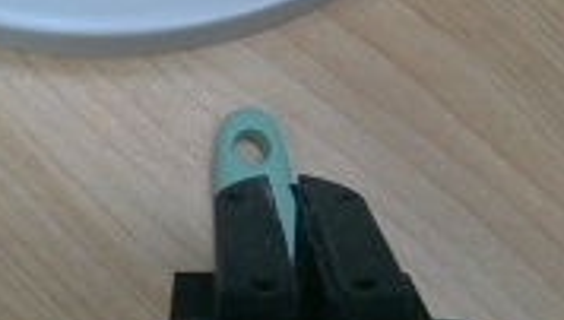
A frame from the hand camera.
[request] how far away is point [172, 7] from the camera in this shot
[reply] 14.1 cm
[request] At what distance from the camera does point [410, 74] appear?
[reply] 15.7 cm
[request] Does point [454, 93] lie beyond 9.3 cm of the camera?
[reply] yes
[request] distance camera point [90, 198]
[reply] 14.1 cm
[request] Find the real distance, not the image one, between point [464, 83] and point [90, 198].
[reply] 8.6 cm
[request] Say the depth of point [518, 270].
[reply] 15.3 cm
